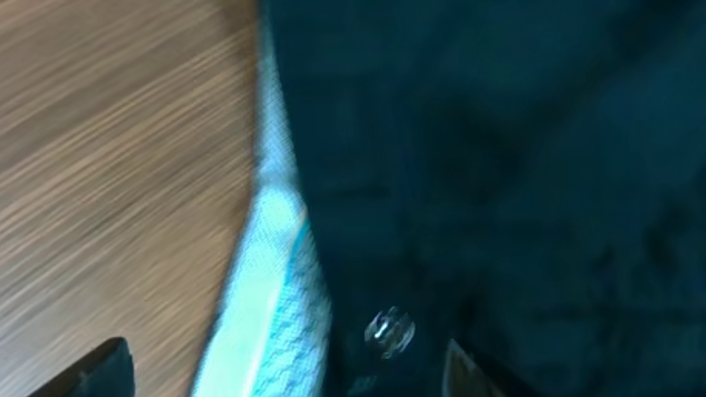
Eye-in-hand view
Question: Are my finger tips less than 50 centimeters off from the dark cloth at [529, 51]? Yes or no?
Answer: Yes

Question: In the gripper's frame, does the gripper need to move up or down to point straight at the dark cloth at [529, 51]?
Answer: Up

